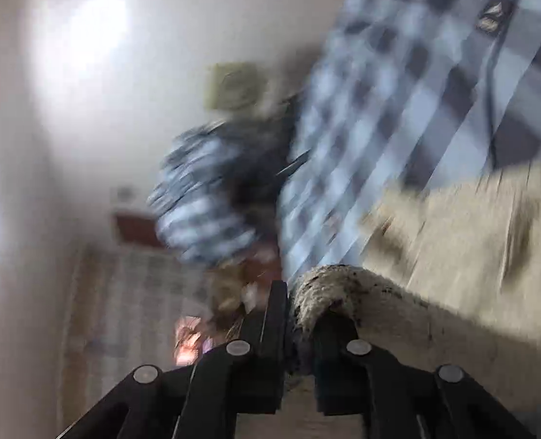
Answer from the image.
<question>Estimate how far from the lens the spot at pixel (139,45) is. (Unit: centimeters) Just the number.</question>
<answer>173.0</answer>
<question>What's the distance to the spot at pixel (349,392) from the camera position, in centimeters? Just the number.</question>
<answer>6.7</answer>
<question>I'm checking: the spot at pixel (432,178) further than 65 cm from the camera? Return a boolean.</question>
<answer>False</answer>
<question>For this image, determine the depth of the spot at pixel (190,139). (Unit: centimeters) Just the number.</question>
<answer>158.5</answer>
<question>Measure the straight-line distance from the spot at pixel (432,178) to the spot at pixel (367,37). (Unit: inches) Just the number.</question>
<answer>14.7</answer>
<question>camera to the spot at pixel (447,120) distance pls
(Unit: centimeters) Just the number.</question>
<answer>32.6</answer>
